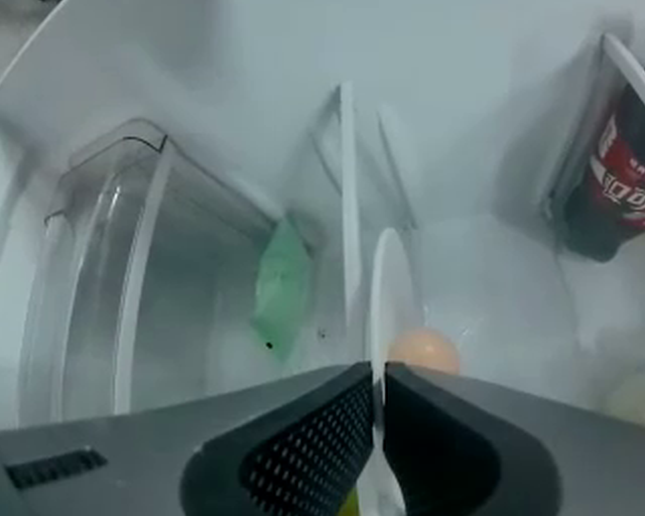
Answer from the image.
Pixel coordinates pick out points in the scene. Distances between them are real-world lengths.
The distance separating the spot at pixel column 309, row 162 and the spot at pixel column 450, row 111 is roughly 14.0 cm.
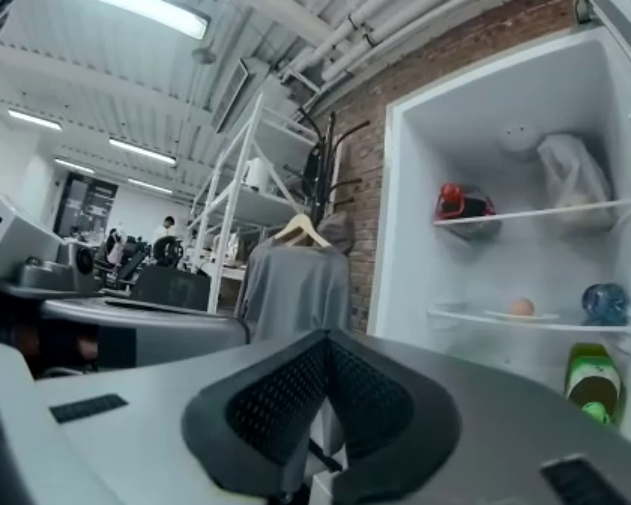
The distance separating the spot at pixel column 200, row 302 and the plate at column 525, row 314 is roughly 117.0 cm.
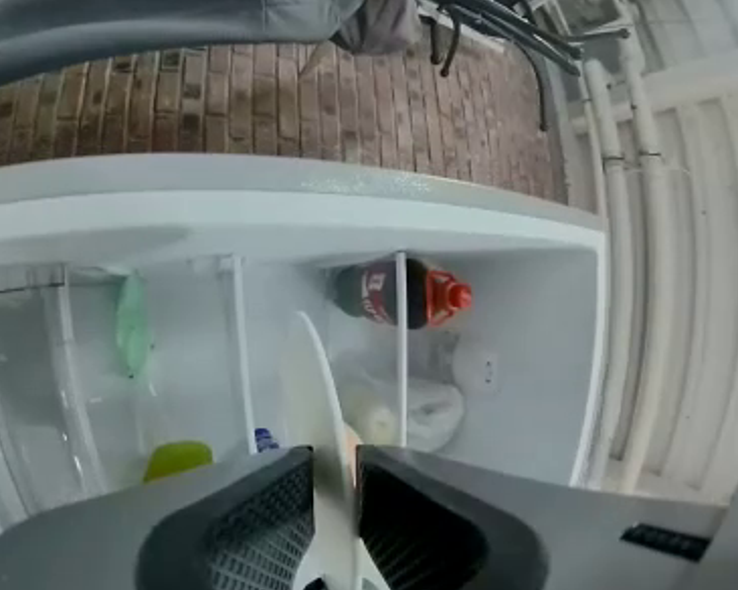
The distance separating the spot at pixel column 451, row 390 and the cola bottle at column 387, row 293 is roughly 26.0 cm.
